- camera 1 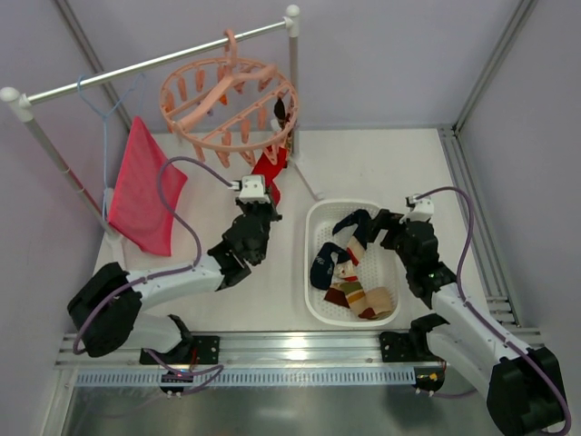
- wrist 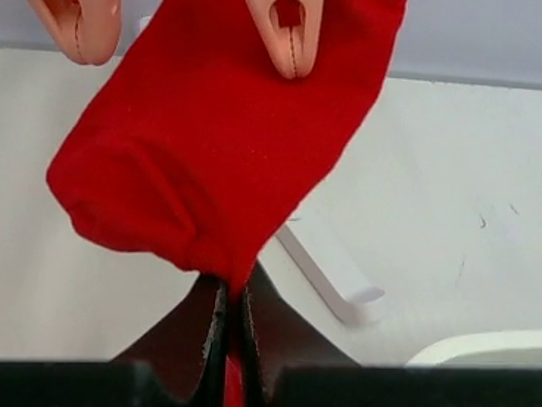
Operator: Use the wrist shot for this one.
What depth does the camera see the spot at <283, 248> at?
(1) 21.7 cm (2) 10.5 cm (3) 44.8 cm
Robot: (3) 44.8 cm
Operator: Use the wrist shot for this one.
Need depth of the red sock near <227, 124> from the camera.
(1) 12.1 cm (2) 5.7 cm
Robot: (1) 12.1 cm
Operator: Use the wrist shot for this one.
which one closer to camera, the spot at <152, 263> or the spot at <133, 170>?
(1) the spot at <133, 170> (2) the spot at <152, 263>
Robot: (1) the spot at <133, 170>
